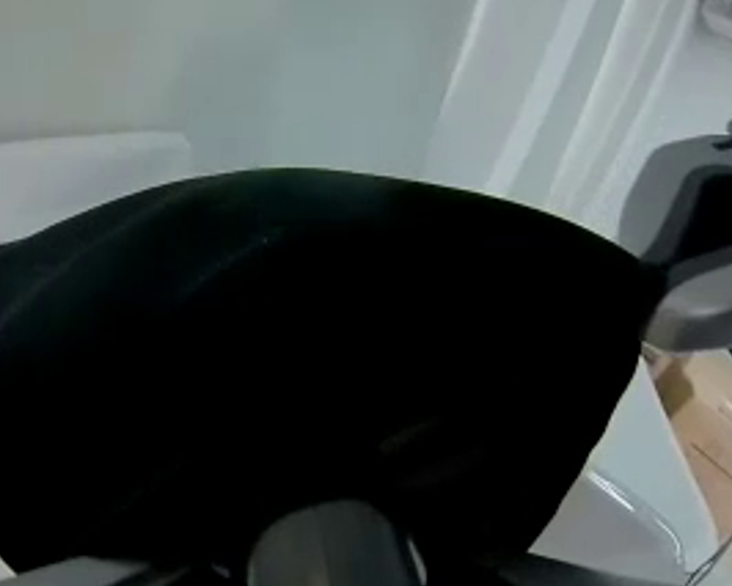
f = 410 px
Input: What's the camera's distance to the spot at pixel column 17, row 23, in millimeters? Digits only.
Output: 285
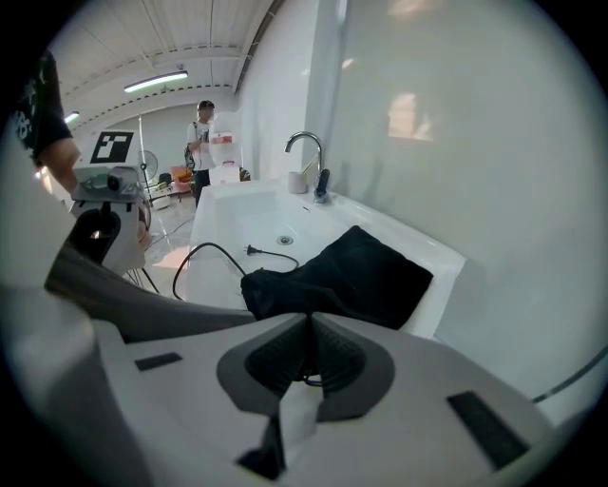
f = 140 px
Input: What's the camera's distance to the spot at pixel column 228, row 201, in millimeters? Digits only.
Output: 630
